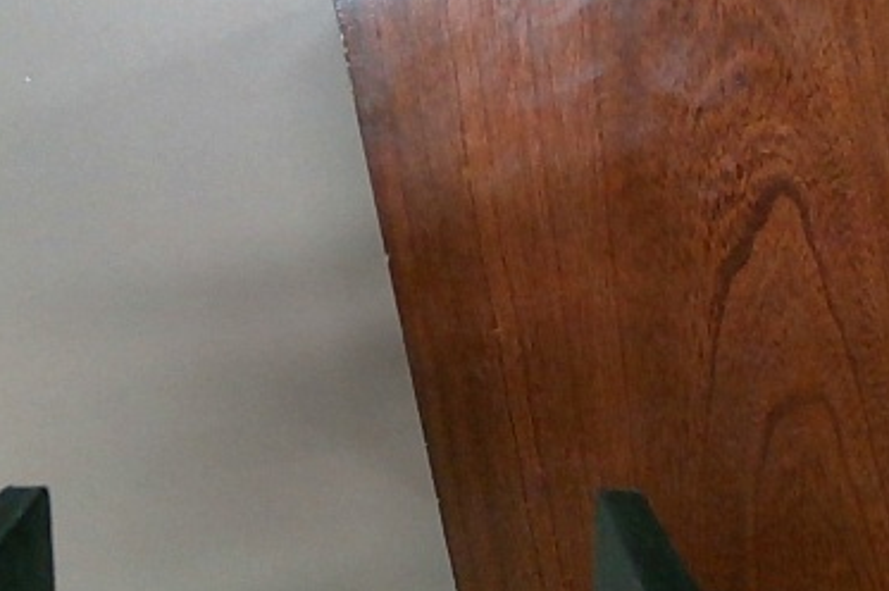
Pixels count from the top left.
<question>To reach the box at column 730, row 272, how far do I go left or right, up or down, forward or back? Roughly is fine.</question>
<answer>15cm right, 0cm up and 20cm forward</answer>
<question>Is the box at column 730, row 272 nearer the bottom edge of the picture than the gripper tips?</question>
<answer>no</answer>
